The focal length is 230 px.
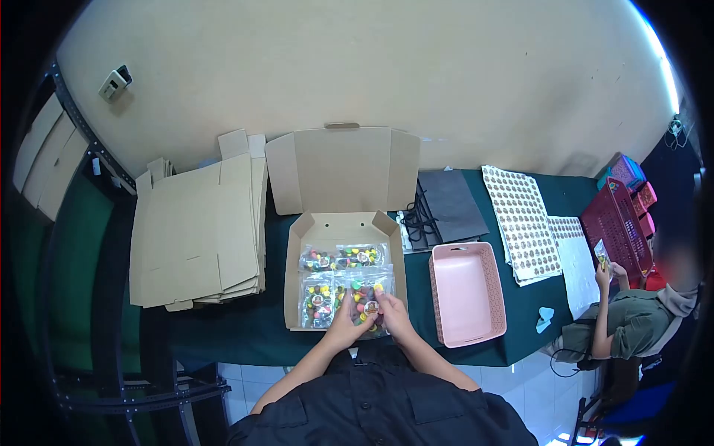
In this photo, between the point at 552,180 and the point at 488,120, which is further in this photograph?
the point at 552,180

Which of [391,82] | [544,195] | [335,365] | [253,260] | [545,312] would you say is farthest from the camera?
[544,195]

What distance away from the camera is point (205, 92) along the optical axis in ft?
1.49

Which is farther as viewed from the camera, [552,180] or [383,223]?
[552,180]

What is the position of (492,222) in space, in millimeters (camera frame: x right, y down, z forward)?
(509, -14, 778)

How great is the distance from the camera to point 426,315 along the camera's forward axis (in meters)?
0.67

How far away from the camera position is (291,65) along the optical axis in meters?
0.45

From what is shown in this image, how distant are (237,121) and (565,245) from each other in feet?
4.69

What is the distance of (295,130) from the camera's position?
2.049ft

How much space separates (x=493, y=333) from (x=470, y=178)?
2.034ft

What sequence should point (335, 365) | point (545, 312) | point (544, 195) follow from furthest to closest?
1. point (544, 195)
2. point (545, 312)
3. point (335, 365)

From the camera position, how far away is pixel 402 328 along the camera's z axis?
407mm

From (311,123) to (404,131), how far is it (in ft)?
0.96

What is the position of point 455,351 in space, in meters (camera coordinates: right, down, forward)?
(0.294, 0.393, 0.592)

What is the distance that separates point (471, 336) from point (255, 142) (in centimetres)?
89.9

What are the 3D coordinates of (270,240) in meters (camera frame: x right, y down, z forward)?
(-0.310, 0.047, 0.736)

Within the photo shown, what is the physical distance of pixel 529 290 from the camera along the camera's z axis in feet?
2.16

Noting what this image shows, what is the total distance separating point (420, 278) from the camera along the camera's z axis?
2.400ft

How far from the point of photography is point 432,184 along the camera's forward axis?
82.3cm

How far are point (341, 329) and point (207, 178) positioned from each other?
0.56 meters

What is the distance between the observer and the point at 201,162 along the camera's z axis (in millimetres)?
638

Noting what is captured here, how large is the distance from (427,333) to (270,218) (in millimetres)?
640
